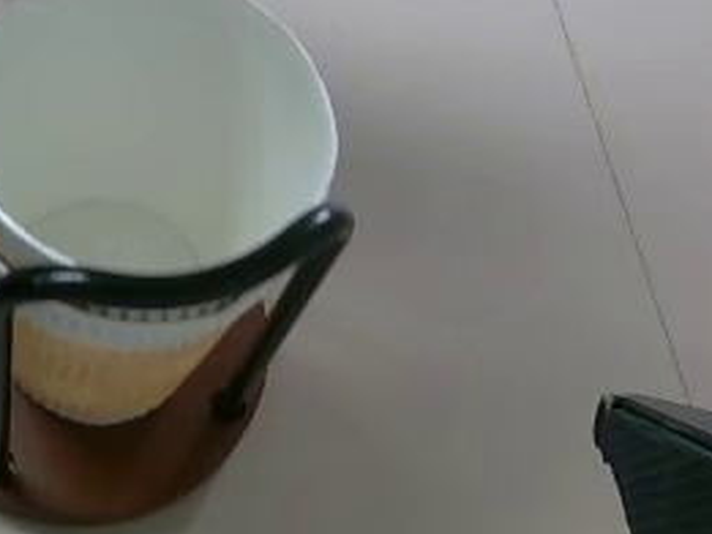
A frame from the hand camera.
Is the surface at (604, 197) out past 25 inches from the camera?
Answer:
no
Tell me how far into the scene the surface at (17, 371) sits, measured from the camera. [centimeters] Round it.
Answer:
24 centimeters
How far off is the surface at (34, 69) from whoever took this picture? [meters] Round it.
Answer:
0.22 meters
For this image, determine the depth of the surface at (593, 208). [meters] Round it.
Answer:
0.38 meters
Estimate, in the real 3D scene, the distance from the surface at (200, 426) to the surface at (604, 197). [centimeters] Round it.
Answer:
17 centimeters
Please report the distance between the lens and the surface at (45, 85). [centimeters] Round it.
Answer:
23 centimeters
